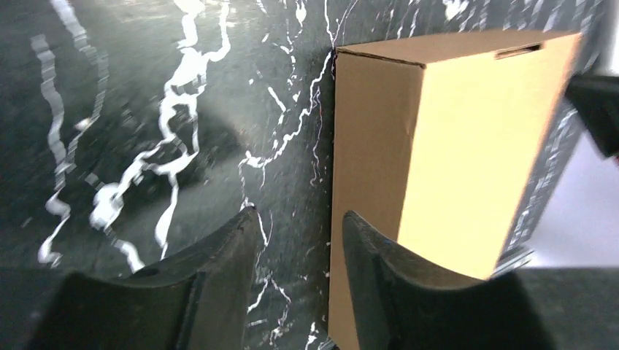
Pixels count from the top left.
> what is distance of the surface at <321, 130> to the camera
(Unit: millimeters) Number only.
199
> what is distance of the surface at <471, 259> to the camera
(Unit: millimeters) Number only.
278
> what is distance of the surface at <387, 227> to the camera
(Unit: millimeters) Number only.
188
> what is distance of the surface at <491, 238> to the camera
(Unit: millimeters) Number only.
288
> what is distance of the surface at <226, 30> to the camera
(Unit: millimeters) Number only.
142
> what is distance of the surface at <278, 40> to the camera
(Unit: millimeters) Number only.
159
